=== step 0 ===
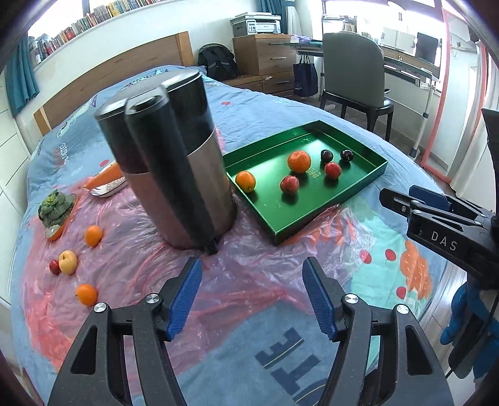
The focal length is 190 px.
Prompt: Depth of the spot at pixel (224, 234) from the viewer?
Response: 29.3 centimetres

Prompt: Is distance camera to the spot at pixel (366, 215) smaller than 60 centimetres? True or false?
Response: true

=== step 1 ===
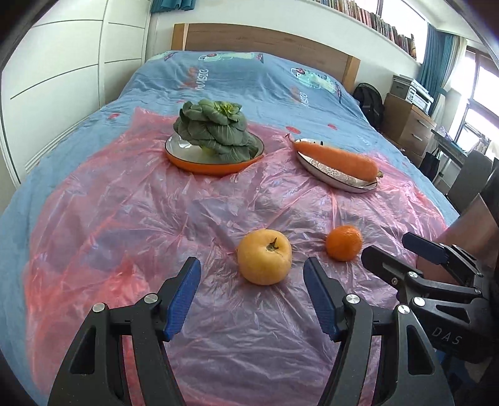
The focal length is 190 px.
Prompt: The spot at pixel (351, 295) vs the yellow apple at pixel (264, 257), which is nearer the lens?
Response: the spot at pixel (351, 295)

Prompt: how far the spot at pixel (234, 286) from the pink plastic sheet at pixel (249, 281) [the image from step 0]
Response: 2.2 centimetres

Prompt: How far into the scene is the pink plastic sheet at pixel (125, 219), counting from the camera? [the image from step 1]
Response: 17.3 centimetres

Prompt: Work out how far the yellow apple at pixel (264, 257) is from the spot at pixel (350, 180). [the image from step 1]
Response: 25.5 centimetres

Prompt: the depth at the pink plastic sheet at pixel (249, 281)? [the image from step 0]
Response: 23.1 centimetres

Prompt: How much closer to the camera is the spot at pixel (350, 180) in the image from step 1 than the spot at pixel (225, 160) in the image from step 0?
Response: 7.9 centimetres

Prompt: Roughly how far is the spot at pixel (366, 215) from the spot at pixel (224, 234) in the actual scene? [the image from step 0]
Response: 23.8 centimetres

